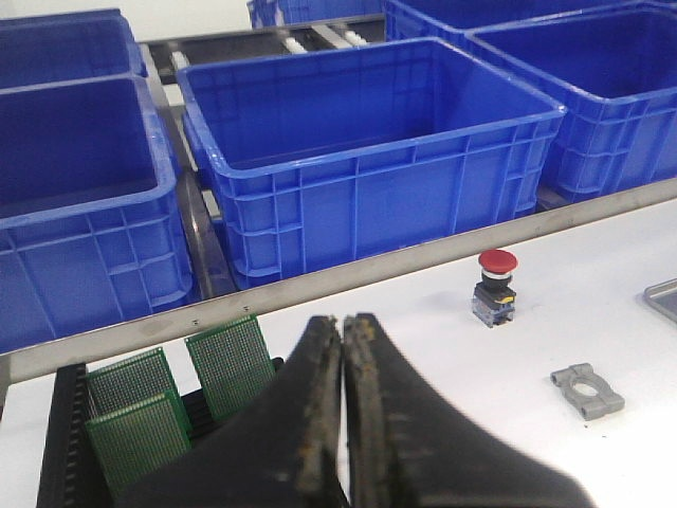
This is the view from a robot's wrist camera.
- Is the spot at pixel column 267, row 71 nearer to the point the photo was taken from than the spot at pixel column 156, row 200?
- no
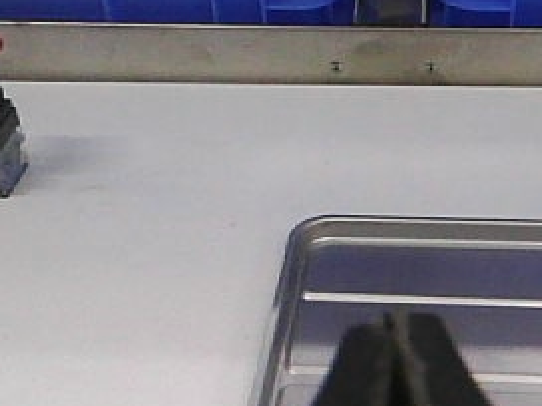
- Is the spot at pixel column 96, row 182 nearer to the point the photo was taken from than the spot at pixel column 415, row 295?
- no
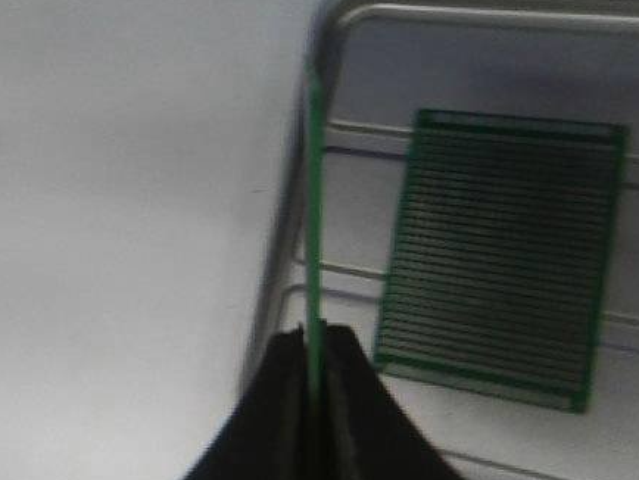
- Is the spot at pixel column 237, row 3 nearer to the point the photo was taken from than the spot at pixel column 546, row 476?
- no
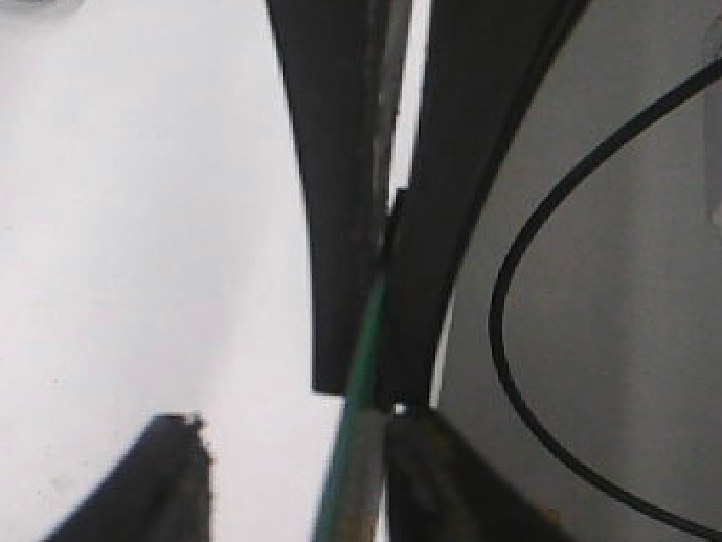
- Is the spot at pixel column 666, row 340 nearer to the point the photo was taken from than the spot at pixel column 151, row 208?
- no
